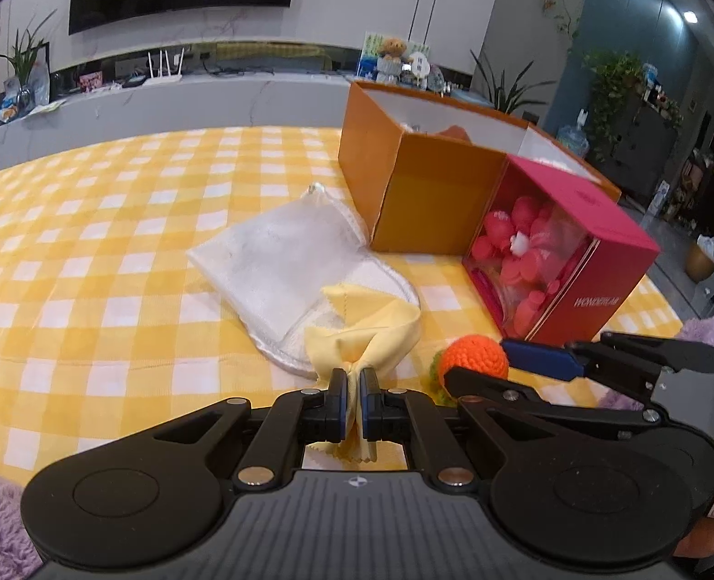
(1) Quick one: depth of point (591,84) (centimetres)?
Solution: Roughly 179.4 cm from the viewpoint.
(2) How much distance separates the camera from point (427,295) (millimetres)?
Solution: Somewhere near 268 mm.
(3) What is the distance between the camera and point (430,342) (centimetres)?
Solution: 23.4 cm or so.
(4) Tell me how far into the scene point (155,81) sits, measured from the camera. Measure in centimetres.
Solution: The camera is 118.1 cm from point (155,81).
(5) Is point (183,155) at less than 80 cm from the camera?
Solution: Yes
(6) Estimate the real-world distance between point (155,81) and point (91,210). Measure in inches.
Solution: It comes to 56.4 in.
